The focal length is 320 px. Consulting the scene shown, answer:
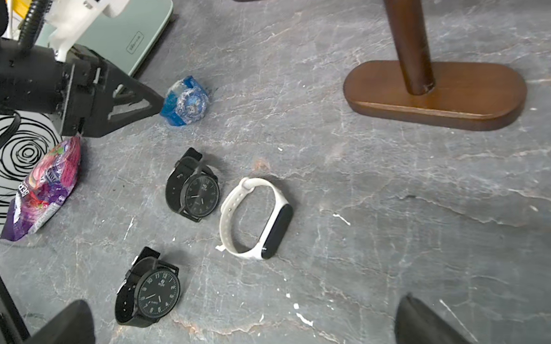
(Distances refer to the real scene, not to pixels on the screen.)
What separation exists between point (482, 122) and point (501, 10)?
0.11 m

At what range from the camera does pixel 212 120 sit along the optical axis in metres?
0.38

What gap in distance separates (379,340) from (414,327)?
13.5 cm

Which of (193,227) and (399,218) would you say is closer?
(399,218)

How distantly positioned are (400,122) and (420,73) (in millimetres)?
45

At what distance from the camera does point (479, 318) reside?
0.655ft

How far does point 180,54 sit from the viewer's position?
0.49 m

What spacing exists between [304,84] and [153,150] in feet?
0.73

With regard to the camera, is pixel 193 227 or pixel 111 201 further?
pixel 111 201

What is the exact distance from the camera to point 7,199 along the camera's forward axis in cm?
57.7

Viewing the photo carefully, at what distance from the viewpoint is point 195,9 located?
53.0 cm

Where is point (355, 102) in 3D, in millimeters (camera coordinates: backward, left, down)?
(-275, -68, -58)

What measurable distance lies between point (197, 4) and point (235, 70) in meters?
0.22

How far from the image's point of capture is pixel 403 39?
208 mm

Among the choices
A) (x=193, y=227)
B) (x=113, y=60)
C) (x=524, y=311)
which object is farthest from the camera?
(x=113, y=60)

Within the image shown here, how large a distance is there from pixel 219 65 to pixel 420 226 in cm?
31.3

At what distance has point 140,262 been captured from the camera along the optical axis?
0.31 metres

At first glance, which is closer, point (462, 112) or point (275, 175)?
point (462, 112)

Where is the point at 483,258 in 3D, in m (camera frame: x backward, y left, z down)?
(-0.209, -0.124, 0.047)

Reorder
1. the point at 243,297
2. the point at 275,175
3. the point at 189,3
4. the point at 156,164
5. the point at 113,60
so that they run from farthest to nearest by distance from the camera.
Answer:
the point at 189,3 → the point at 113,60 → the point at 156,164 → the point at 275,175 → the point at 243,297

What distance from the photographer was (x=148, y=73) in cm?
51.5

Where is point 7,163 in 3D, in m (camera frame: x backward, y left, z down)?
(-0.564, 0.519, -0.015)

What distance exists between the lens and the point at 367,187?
0.849 feet
